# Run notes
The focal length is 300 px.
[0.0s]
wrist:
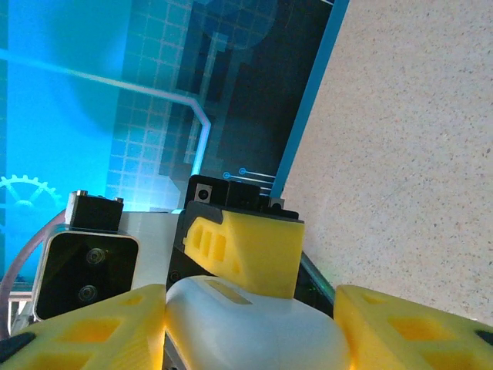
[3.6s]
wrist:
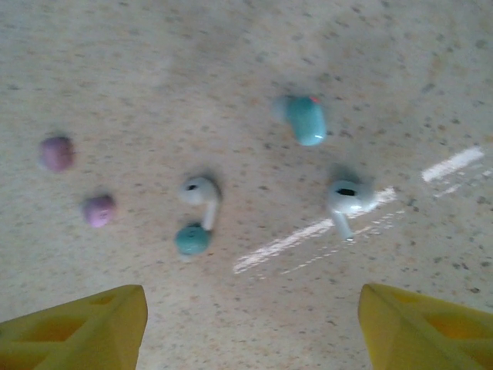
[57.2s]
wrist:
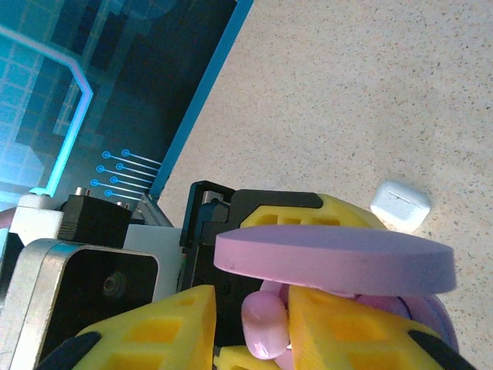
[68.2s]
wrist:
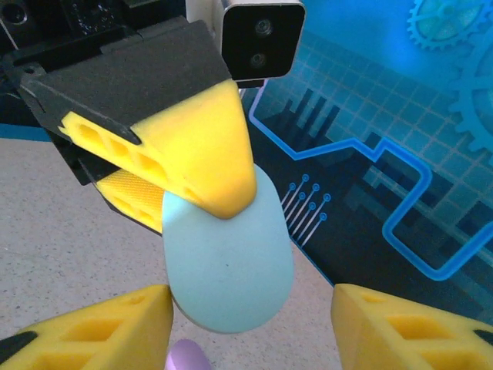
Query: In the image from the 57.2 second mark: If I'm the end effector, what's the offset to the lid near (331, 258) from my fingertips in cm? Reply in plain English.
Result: To bring the fingertips to the lid near (331, 258), the gripper must move 1.5 cm right, 3.4 cm up and 2.2 cm back.
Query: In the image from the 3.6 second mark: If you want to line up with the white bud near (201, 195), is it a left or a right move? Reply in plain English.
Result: In the photo, the white bud near (201, 195) is found to the left of the gripper.
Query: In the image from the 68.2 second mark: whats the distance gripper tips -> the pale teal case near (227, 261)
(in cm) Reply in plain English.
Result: Distance from the fingertips to the pale teal case near (227, 261): 1.6 cm.
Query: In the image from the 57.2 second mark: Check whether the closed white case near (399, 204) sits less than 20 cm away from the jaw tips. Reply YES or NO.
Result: NO
